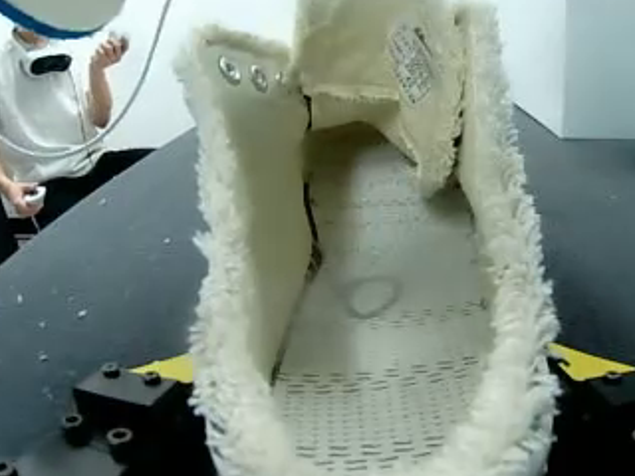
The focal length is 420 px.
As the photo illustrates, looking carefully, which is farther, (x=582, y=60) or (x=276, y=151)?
(x=582, y=60)

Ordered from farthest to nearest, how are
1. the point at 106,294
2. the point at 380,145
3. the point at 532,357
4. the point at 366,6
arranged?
the point at 380,145
the point at 106,294
the point at 366,6
the point at 532,357

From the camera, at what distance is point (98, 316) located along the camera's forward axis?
6.40 inches

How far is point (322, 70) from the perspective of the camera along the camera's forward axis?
16.5cm

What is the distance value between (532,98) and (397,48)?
0.930ft

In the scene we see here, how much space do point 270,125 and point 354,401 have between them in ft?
0.323

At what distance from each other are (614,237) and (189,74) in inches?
7.54

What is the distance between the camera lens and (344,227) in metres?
0.171

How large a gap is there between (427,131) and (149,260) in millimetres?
147

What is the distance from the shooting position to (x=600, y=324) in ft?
0.387

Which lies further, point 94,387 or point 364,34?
point 364,34

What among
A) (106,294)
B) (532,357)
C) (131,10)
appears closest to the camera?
(532,357)

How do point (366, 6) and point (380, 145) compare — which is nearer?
point (366, 6)

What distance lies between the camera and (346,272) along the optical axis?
0.149 m

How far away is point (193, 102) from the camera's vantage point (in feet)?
0.365

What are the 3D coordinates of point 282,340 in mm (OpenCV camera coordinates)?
(-11, 30, 122)

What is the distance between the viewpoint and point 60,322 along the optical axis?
16.0 cm

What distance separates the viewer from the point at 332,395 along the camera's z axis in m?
0.101

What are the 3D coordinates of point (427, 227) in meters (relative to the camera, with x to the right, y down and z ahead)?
(0.043, -0.004, 0.160)

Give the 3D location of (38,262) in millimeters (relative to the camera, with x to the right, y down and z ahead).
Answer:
(-172, 19, 214)

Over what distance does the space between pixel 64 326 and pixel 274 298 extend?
108 mm

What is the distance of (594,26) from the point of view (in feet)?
0.802

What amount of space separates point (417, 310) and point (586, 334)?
6.0 cm
